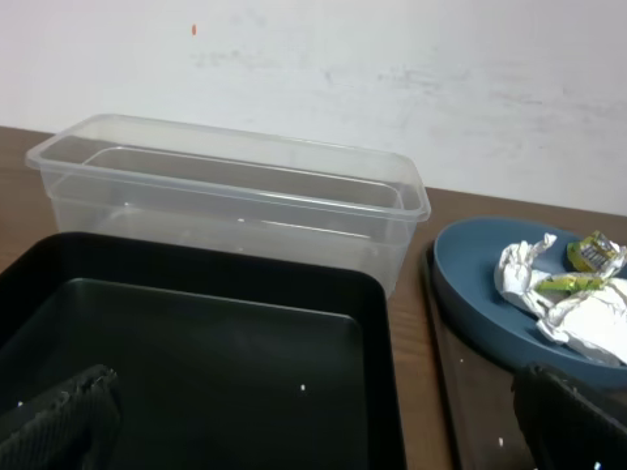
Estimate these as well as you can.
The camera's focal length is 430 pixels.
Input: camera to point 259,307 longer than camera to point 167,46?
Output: Nope.
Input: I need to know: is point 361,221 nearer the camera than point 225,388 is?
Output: Nope.
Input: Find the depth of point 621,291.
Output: 33.3 centimetres.
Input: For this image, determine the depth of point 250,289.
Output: 35.3 centimetres.
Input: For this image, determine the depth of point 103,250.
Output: 34.5 centimetres.
